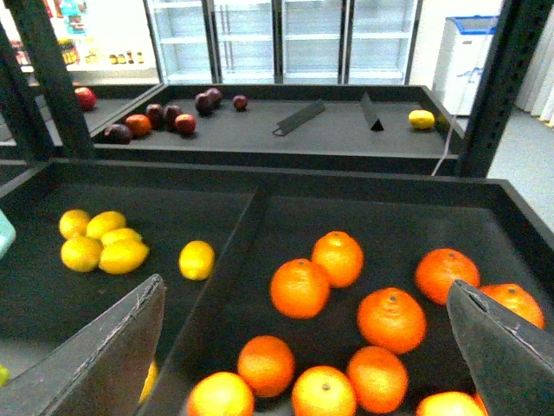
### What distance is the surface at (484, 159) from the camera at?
Approximately 81.4 centimeters.

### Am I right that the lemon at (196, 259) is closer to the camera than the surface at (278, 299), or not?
Nope

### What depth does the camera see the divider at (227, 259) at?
I'd estimate 63.9 centimeters.

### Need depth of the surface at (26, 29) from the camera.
I'd estimate 82.8 centimeters.

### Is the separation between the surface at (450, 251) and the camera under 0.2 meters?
Nope

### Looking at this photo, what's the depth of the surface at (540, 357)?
Roughly 6.9 centimeters from the viewpoint.

